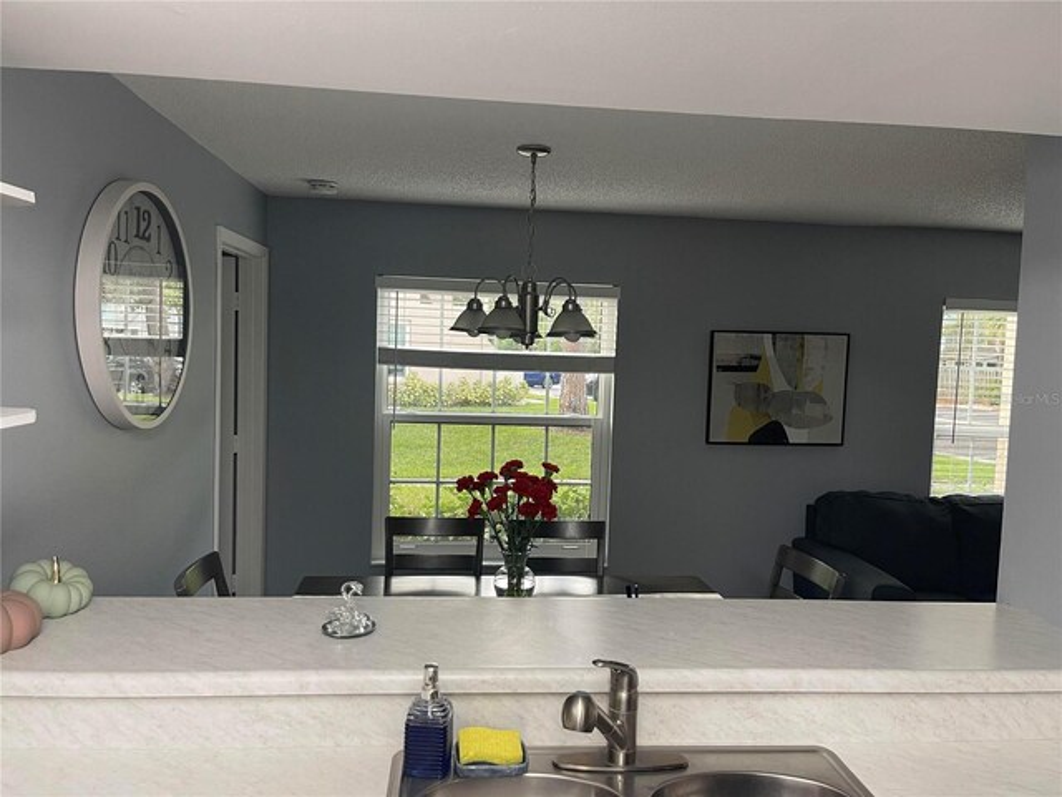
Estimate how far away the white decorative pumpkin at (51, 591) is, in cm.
173.9
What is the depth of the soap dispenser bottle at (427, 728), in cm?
146.5
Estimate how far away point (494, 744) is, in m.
1.511
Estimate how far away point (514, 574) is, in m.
3.086
